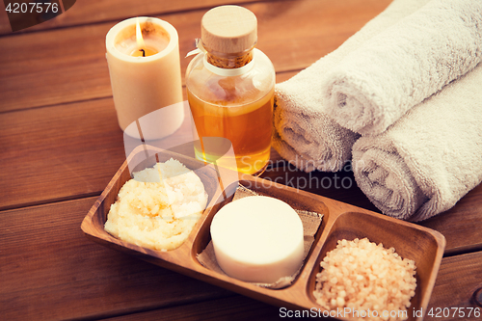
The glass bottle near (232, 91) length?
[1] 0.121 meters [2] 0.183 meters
[1]
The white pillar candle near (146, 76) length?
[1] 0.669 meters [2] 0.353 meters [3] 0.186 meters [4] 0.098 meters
[4]
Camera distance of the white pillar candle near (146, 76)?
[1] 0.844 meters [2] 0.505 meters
[2]
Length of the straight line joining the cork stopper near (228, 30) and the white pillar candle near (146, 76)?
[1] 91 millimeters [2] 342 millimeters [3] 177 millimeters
[1]
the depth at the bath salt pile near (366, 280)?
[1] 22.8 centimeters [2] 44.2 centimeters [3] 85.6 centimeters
[2]
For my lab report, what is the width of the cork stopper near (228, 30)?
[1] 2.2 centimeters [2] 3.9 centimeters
[2]
